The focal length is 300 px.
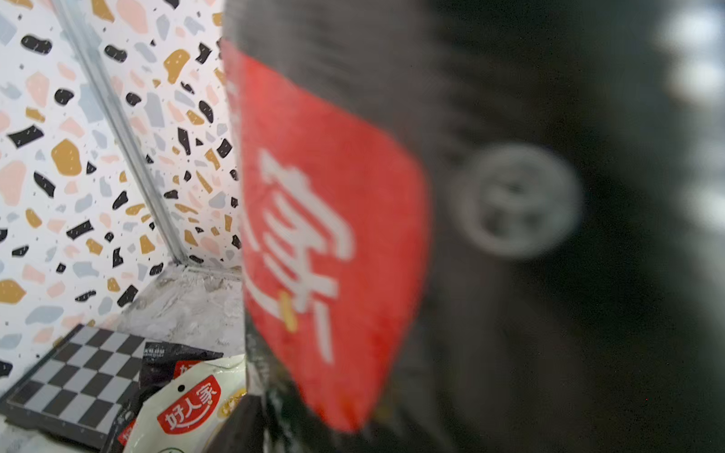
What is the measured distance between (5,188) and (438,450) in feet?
2.452

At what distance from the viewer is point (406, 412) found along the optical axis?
0.213ft

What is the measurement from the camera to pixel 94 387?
47.7 cm

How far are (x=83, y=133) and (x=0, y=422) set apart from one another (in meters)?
0.520

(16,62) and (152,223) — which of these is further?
(152,223)

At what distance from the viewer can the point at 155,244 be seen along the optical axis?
763mm

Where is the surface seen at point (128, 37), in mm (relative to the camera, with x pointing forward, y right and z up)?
(551, -452, 341)

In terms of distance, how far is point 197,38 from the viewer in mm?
538

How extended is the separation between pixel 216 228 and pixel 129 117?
11.95 inches

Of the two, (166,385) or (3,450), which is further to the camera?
(3,450)

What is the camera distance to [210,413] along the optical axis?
1.158 feet

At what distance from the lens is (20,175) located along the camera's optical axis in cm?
47.8

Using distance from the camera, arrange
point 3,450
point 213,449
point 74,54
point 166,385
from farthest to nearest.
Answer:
point 74,54, point 3,450, point 166,385, point 213,449

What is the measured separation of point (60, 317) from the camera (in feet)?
1.807

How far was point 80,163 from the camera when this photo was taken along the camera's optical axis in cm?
57.4

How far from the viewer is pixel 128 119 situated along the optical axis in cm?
64.1

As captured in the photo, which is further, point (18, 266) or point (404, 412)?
point (18, 266)

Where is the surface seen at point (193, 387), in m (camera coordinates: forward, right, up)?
(0.357, -0.214, -0.190)

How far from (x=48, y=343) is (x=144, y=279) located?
0.231m

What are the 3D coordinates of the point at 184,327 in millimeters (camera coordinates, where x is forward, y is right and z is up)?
(626, -393, -208)

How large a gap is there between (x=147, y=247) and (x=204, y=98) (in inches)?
16.05

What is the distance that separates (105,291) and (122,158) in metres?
0.292

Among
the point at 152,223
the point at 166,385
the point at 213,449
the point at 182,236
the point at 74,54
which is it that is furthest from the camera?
the point at 182,236
